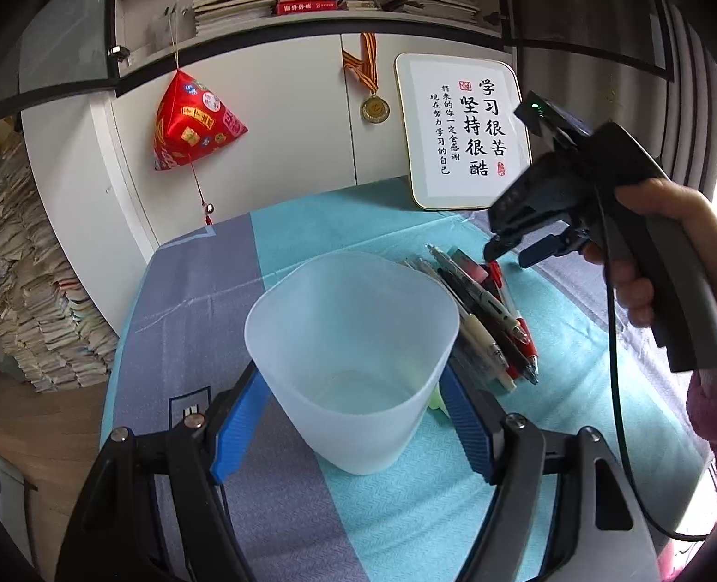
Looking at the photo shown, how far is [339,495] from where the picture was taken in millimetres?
122

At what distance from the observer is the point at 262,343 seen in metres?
0.10

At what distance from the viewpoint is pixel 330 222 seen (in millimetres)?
355

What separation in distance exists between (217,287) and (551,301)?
1.082 feet

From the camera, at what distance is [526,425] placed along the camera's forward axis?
67 millimetres

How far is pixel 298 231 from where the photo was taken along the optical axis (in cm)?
34.3

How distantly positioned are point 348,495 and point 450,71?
47.6cm

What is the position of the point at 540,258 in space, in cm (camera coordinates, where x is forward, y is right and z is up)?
(22.4, 17.0, 3.1)

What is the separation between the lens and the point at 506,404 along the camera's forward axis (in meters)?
0.15

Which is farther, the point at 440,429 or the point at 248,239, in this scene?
the point at 248,239

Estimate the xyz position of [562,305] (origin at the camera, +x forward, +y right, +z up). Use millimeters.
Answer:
(211, 187, -13)

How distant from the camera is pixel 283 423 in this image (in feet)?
0.52

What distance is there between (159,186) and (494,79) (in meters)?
0.67

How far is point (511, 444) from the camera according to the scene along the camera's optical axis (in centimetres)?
6.3

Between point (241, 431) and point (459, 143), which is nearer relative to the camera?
point (241, 431)

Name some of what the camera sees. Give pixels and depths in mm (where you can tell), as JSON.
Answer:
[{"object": "red pen", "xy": [500, 277], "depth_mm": 231}, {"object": "frosted plastic cup", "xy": [352, 353]}, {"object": "tablecloth", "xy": [209, 340], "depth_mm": 216}, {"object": "pens", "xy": [483, 316], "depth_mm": 200}]

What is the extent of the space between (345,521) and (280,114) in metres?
0.64

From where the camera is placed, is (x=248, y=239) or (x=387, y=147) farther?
(x=387, y=147)
